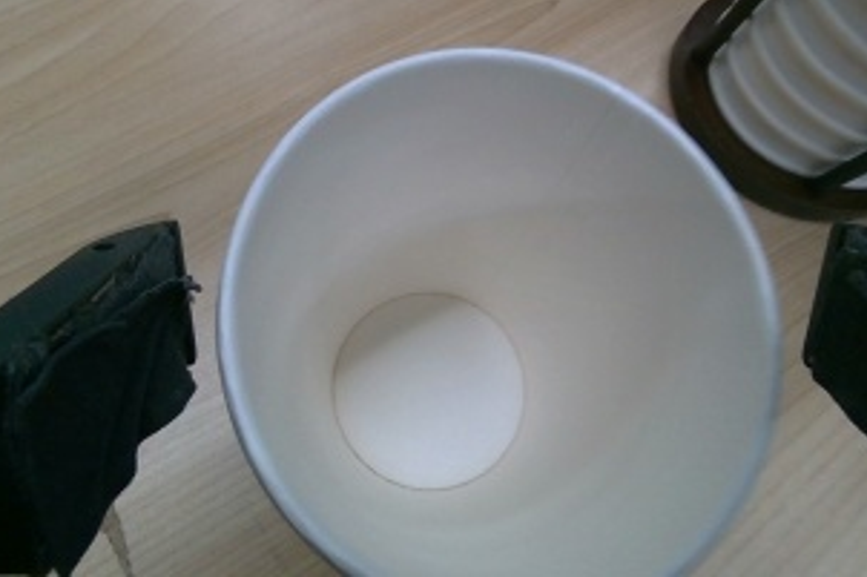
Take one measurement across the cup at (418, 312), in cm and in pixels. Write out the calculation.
Physical span ≈ 7.8 cm
Edges: (219, 312), (776, 312)
Span in pixels = 776 - 219 = 557 px
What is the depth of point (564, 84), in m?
0.112
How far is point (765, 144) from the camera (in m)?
0.222
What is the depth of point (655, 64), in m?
0.255
